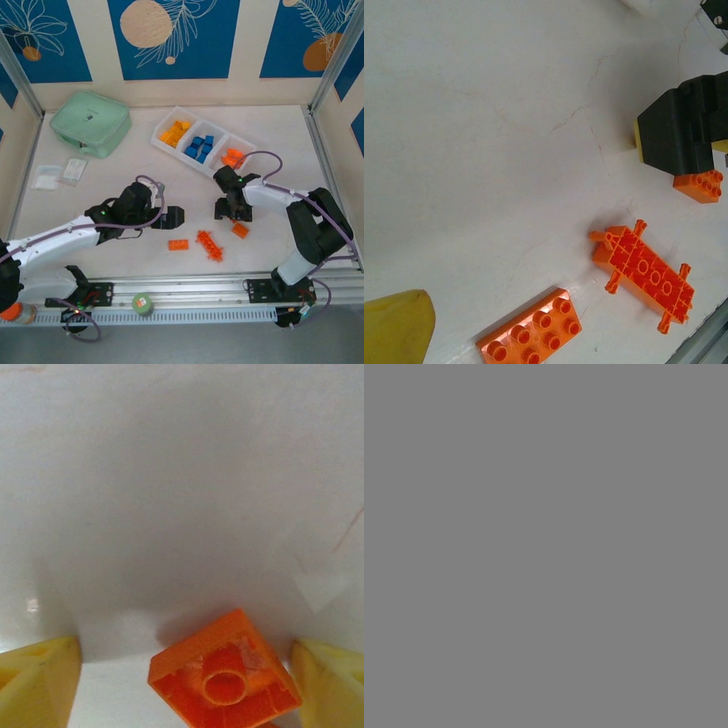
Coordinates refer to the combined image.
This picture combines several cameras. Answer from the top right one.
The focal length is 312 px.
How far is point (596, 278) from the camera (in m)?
0.236
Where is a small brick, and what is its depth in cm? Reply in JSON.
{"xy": [699, 184], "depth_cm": 28.6}
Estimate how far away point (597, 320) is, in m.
0.232
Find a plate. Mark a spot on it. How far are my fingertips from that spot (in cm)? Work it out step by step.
Where the fingertips would meet: at (587, 305), depth ≈ 9.4 cm
Plate: at (531, 333), depth ≈ 18.8 cm
Ahead = object depth - fingertip depth = 18.8 - 9.4 = 9.4 cm
Right of the fingertips ≈ -3.3 cm
Down from the fingertips ≈ 5.3 cm
Distance = sqrt(ahead^2 + right^2 + down^2) = sqrt(9.4^2 + (-3.3)^2 + 5.3^2) = 11.3 cm
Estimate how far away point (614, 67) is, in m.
0.272
